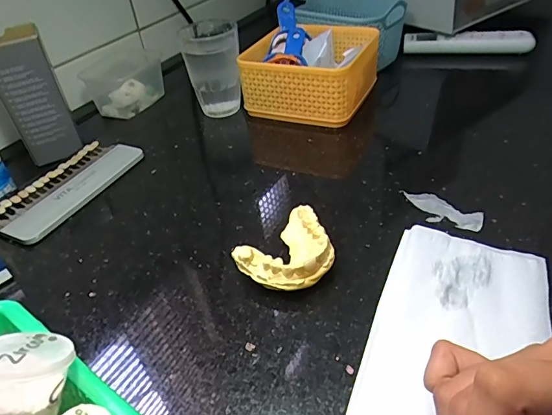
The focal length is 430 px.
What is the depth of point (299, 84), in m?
0.469
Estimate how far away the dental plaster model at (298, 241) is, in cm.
29.9
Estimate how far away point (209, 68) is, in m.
0.467
